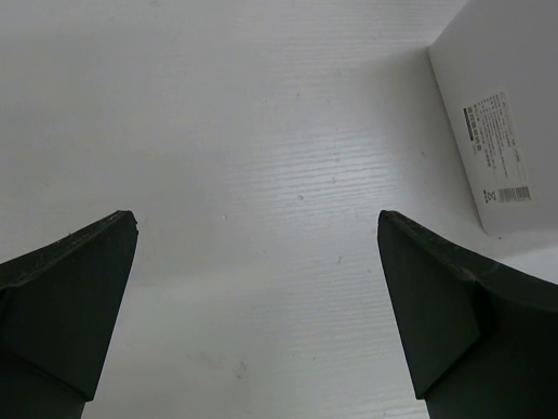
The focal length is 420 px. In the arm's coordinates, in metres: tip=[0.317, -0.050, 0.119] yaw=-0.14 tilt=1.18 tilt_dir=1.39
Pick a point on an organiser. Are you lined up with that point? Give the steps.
Organiser: pixel (534, 165)
Spot straight below the gripper: (240, 251)
Gap right in the picture ~ 0.150 m
Gap up in the picture ~ 0.039 m
Picture right, in the arm's axes = (cos(yaw), sin(yaw)) = (cos(-0.14), sin(-0.14)) = (0.990, -0.140)
Picture up, in the arm's axes = (-sin(yaw), cos(yaw)) = (0.140, 0.990)
Move = gap right * picture right + gap up * picture up = 0.150 * (0.990, -0.140) + 0.039 * (0.140, 0.990) = (0.154, 0.018) m
Target = tip + move = (0.317, -0.050) + (0.154, 0.018) = (0.471, -0.032) m
Distance to move = sqrt(0.154**2 + 0.018**2) = 0.155 m
Lined up (within 0.02 m)? 0.155 >= 0.02, so no
